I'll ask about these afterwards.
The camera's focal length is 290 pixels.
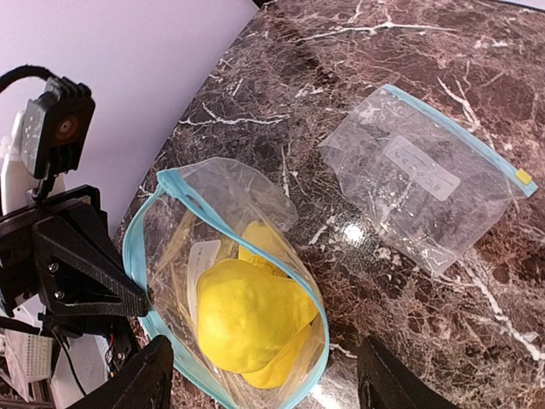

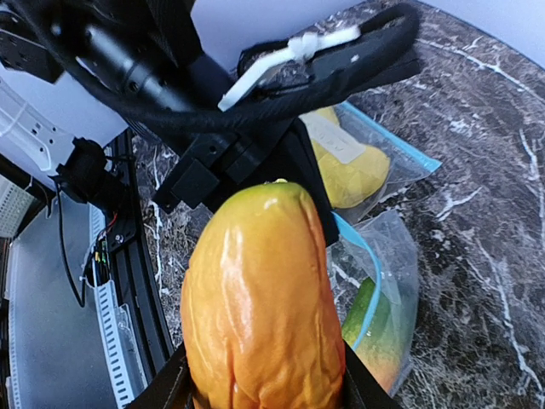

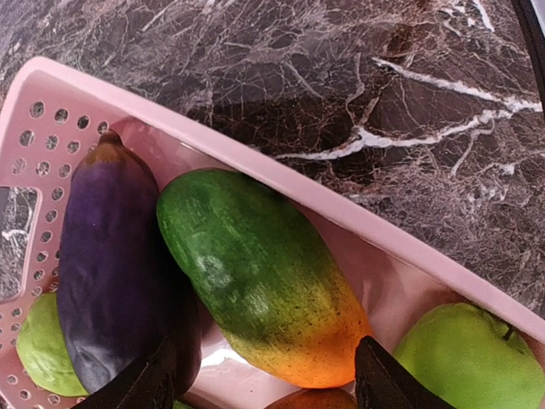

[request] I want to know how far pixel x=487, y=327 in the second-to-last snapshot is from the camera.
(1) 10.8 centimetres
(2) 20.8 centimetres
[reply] 2
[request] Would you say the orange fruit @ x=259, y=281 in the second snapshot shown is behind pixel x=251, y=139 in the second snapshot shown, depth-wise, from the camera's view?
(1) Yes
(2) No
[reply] 2
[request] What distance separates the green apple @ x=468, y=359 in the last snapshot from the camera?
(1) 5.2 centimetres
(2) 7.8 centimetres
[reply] 2
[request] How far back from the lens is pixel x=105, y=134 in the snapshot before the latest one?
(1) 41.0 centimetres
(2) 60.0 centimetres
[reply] 2
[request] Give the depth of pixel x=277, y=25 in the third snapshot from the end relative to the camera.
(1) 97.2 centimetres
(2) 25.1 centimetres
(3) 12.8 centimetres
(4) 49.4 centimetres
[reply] 4
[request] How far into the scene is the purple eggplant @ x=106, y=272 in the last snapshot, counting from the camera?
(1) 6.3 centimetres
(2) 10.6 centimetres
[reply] 2
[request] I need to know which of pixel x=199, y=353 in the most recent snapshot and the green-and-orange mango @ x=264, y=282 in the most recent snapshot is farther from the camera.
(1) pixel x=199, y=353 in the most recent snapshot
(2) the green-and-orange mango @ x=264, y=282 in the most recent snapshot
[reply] 1
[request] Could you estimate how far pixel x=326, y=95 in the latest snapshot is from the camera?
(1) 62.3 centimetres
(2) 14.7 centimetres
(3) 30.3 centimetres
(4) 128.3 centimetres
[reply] 2
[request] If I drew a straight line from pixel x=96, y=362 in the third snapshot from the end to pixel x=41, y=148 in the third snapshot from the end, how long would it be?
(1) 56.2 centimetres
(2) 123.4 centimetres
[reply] 1
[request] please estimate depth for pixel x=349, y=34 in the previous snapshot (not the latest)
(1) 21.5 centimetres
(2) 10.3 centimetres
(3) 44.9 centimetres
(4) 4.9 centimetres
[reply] 2
